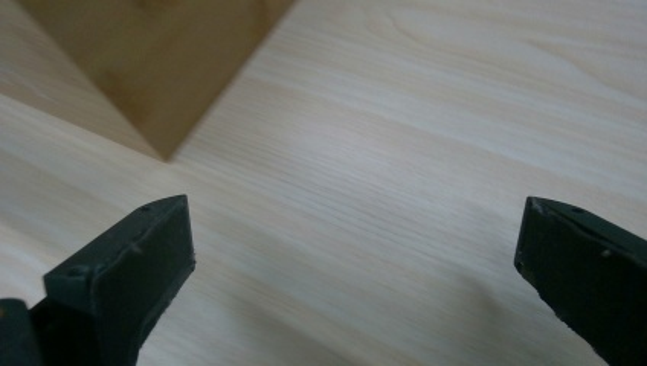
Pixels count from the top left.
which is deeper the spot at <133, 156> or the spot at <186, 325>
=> The spot at <133, 156>
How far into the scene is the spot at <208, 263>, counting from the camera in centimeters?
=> 11.8 centimeters
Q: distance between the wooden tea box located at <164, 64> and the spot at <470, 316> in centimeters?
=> 13.6 centimeters
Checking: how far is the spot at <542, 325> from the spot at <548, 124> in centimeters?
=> 8.0 centimeters
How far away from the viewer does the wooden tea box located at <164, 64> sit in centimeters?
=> 12.0 centimeters
